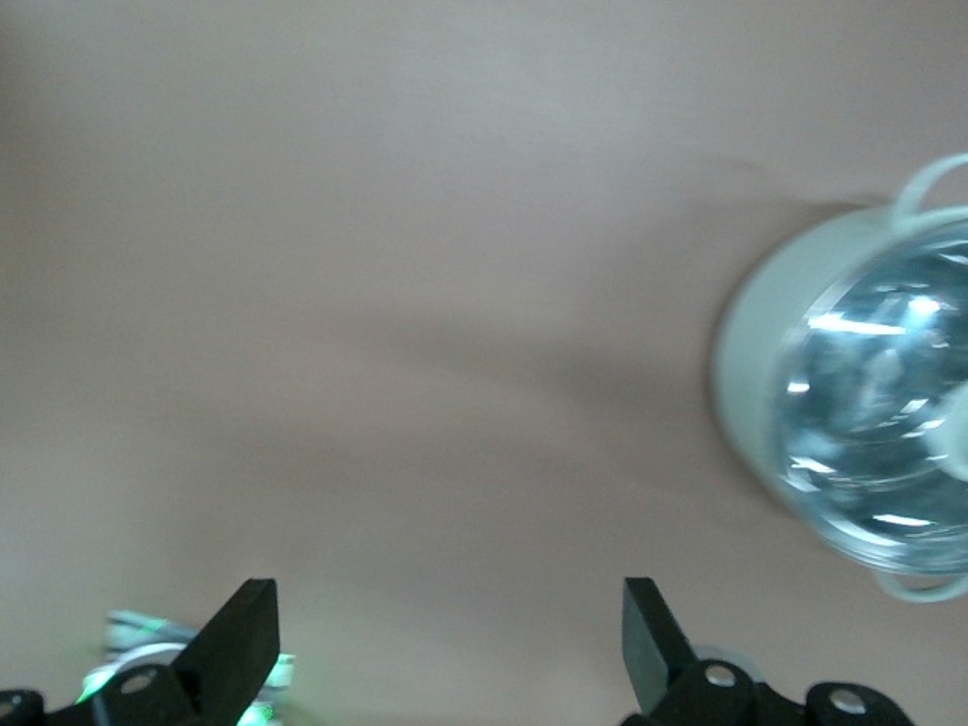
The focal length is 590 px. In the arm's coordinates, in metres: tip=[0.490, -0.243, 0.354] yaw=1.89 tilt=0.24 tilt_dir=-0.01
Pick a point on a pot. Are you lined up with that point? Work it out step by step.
Pot: pixel (861, 410)
Spot straight below the gripper: (507, 313)
Offset right in the picture ≈ 0.282 m
Offset up in the picture ≈ -0.070 m
Picture right, in the arm's axes = (cos(yaw), sin(yaw)) = (cos(1.89), sin(1.89)) = (-0.314, 0.949)
Picture up, in the arm's axes = (-sin(yaw), cos(yaw)) = (-0.949, -0.314)
Move = offset right × picture right + offset up × picture up = 0.282 × (-0.314, 0.949) + (-0.070) × (-0.949, -0.314) = (-0.022, 0.290) m
New position = tip + move = (0.490, -0.243) + (-0.022, 0.290) = (0.468, 0.047) m
Length of the move = √((-0.022)² + 0.290²) = 0.291 m
Lined up (within 0.02 m)? 0.291 ≥ 0.02, so no
